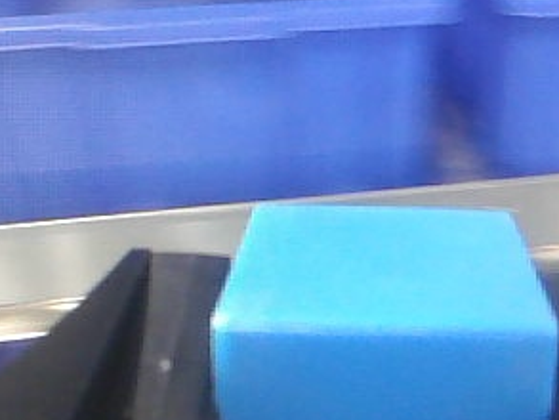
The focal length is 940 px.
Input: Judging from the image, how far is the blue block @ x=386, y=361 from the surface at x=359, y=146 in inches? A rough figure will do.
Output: 24 inches.
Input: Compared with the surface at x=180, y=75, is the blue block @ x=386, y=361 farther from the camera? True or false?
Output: False.
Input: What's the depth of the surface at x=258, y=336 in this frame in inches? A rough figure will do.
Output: 4 inches.
